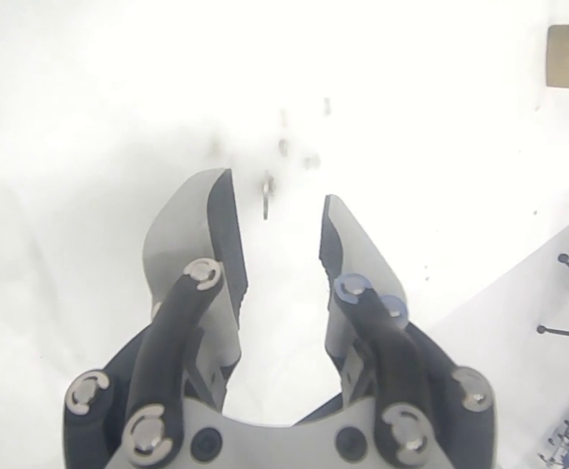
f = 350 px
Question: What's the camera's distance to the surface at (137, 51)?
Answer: 0.112 m

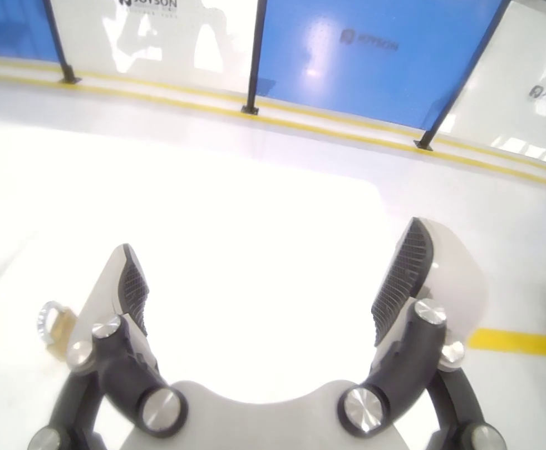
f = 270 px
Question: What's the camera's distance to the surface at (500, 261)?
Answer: 1.420 m

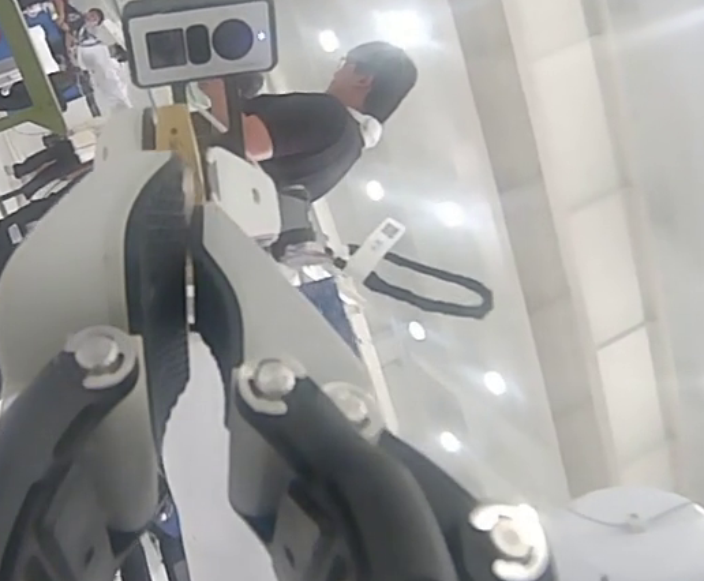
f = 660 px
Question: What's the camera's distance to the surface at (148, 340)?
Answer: 0.108 m

